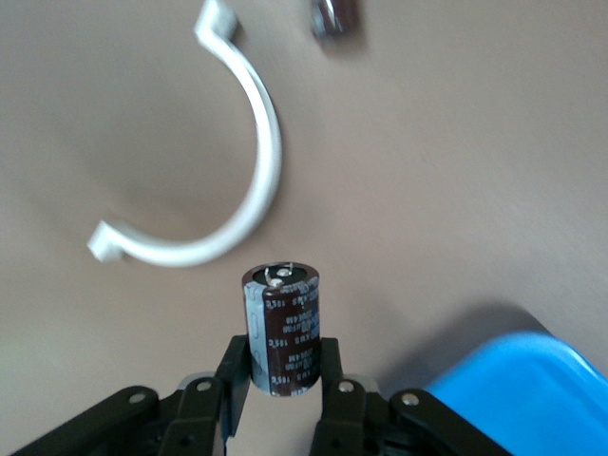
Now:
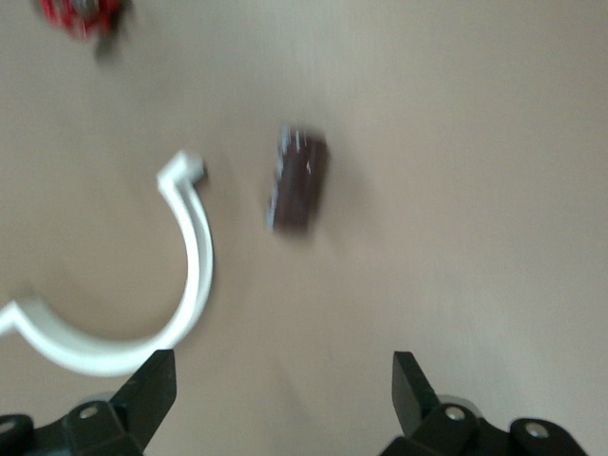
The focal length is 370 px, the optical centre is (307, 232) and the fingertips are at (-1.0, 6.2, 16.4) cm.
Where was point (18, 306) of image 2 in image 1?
[108, 224]
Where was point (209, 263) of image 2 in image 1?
[272, 114]
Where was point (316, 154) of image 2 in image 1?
out of view
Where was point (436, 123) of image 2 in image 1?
out of view
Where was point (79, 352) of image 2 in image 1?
[177, 250]
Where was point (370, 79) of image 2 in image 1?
out of view
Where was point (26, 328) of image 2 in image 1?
[123, 243]
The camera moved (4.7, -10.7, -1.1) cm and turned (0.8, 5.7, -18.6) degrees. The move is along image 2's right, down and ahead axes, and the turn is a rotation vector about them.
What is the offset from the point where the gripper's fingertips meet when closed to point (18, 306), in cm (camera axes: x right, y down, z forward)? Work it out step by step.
Match in image 1: (108, 224)
Lens distortion: small
With the camera's turn undone = (108, 224) rotated by (-0.8, -5.7, 18.6) degrees = (72, 156)
Parallax in y = 156 - 306 = -150 px
Pixels from centre = 156 - 232 = -76 px
Depth = (focal length * move down - pixels from centre * move ahead) / parallax = (370 * (-10.7) - (-76) * (-1.1)) / (-150) = (-3959 - 83.6) / (-150) = -4042.6 / (-150) = 27.0 cm
Right of the camera ≈ -21.4 cm
Down from the camera ≈ 5.5 cm
Offset = (right, down, depth) - fingertips = (-21.4, 5.5, 27.0) - (-1.0, 6.2, 16.4) = (-20.4, -0.7, 10.6) cm
If I closed now, would that point be between the fingertips? no
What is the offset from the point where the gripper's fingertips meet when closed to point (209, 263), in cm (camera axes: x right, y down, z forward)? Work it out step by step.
Match in image 1: (272, 114)
Lens distortion: small
With the camera's turn undone = (272, 114) rotated by (-0.8, -5.7, 18.6) degrees = (274, 108)
Parallax in y = 108 - 263 = -155 px
Pixels from centre = 108 - 232 = -124 px
Depth = (focal length * move down - pixels from centre * move ahead) / parallax = (370 * (-10.7) - (-124) * (-1.1)) / (-155) = (-3959 - 136.4) / (-155) = -4095.4 / (-155) = 26.4 cm
Right of the camera = (x - centre x) * depth / focal length = (209 - 307) * 26.4 / 370 = -7.0 cm
Down from the camera = (y - centre y) * depth / focal length = (263 - 232) * 26.4 / 370 = 2.2 cm
Offset = (right, down, depth) - fingertips = (-7.0, 2.2, 26.4) - (-1.0, 6.2, 16.4) = (-6.0, -4.0, 10.0) cm
If I closed now, would that point be between the fingertips? no
